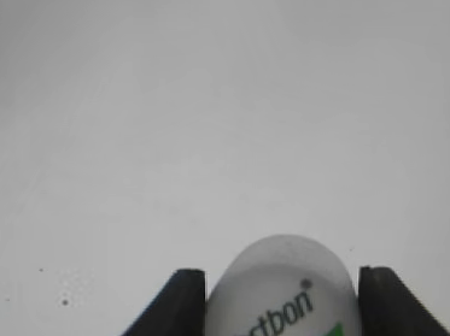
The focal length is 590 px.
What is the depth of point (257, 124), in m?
0.210
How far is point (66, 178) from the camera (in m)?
0.216
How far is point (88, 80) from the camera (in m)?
0.206
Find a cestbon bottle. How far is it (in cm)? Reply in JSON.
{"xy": [282, 328], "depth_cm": 10.5}
